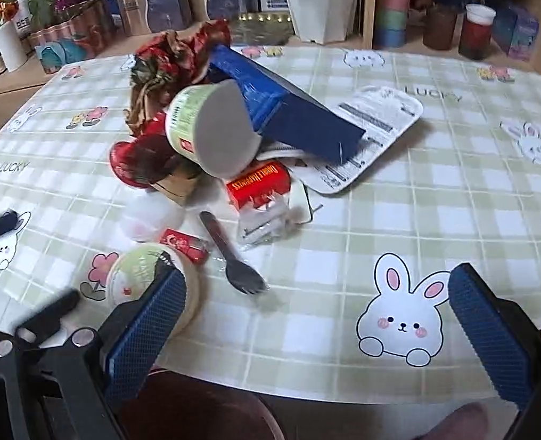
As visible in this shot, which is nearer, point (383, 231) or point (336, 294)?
point (336, 294)

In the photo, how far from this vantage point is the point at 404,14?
0.517m

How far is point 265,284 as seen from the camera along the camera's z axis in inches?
10.80

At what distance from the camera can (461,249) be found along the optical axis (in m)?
0.266

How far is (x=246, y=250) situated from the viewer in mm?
297

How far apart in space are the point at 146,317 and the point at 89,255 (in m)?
0.271

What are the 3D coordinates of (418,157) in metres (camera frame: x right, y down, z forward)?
(0.169, -0.070, 0.343)

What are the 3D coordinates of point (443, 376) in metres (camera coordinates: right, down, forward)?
(0.124, 0.124, 0.204)

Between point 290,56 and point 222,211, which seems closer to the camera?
point 222,211

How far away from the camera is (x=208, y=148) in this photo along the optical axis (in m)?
0.267

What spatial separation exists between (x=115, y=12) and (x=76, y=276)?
2.945ft

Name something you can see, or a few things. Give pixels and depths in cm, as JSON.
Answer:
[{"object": "white tray", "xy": [371, 135], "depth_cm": 33.6}, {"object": "black spork", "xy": [233, 257], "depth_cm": 29.0}, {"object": "dark red bin", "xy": [206, 439], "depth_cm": 46.9}, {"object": "tipped green noodle cup", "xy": [212, 135], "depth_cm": 26.3}, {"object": "blue box", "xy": [286, 108], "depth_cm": 24.5}, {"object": "red packet", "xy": [260, 183], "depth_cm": 31.4}]

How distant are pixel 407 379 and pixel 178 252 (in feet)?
0.697

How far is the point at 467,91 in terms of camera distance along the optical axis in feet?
1.374

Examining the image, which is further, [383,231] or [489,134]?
[489,134]

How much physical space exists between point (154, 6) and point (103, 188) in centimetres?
63.4

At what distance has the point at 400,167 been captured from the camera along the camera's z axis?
336 mm

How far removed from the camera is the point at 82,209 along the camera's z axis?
35.1 cm
